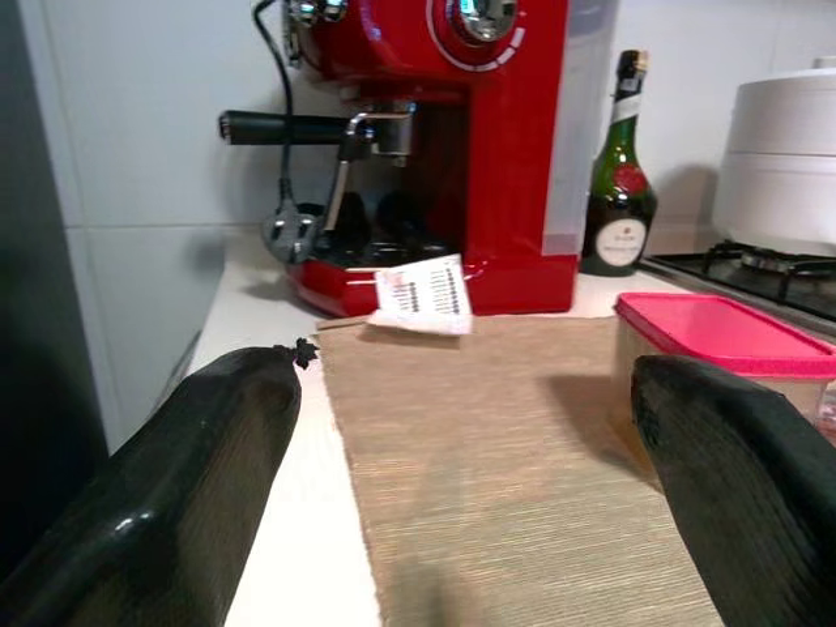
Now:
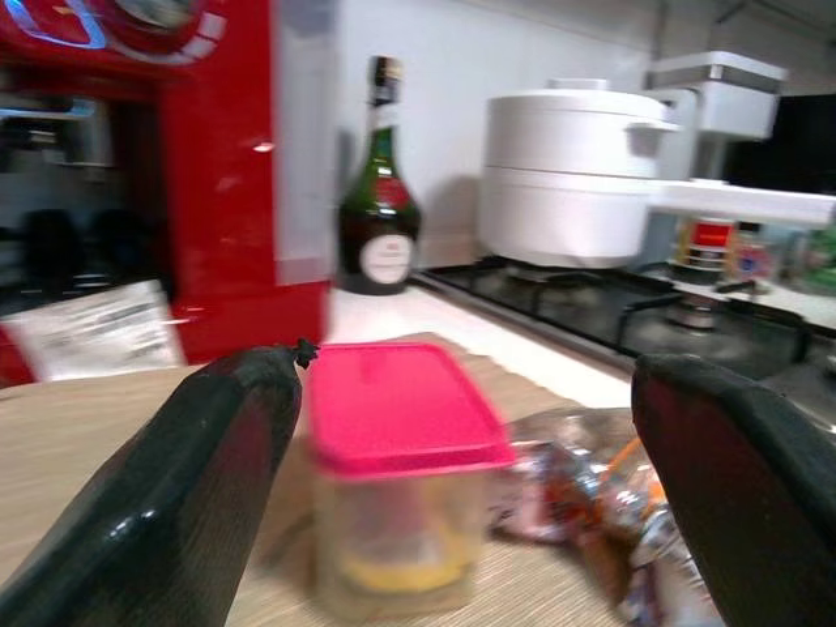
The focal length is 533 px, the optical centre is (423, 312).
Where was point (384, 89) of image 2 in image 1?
[632, 81]
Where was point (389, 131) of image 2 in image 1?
[633, 121]
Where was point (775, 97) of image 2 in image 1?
out of view
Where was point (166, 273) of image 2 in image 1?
[453, 242]
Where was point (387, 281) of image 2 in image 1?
[619, 263]
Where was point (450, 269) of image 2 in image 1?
[676, 257]
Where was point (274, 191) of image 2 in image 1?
[549, 174]
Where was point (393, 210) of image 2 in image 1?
[631, 197]
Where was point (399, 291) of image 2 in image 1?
[627, 274]
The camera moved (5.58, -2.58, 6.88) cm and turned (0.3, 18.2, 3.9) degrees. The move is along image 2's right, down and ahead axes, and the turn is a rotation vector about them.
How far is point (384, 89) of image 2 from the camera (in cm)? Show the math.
Match in image 1: (632, 81)
Lens distortion: small
Corrected for the turn = (632, 81) rotated by (-0.3, -18.2, -3.9) degrees = (438, 92)
Shift in x = 438 - 384 = 54 px
Pixels from centre = 438 - 423 = 15 px
Depth = (focal length * move right - pixels from centre * move ahead) / shift = (533 * 5.58 - 15 * 6.88) / 54 = (2974.14 - 103.2) / 54 = 2870.94 / 54 = 53.2 cm
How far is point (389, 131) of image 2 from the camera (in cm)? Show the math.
Match in image 1: (633, 121)
Lens distortion: small
Corrected for the turn = (633, 121) rotated by (-0.3, -18.2, -3.9) degrees = (442, 129)
Shift in x = 442 - 389 = 53 px
Pixels from centre = 442 - 423 = 19 px
Depth = (focal length * move right - pixels from centre * move ahead) / shift = (533 * 5.58 - 19 * 6.88) / 53 = (2974.14 - 130.72) / 53 = 2843.42 / 53 = 53.6 cm
